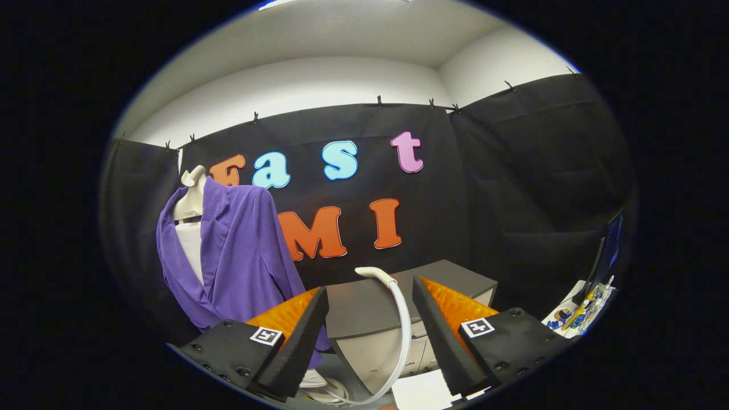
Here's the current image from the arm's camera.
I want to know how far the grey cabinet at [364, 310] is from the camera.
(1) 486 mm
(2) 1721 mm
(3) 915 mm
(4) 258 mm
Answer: 1
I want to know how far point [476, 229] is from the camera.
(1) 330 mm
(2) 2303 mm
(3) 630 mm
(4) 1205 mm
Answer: 4
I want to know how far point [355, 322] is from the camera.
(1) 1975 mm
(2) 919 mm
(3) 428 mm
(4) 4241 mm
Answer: 3
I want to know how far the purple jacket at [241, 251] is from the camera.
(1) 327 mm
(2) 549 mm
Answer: 1
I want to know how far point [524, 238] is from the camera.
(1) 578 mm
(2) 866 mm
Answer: 2
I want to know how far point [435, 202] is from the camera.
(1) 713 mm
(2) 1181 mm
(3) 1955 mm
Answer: 2
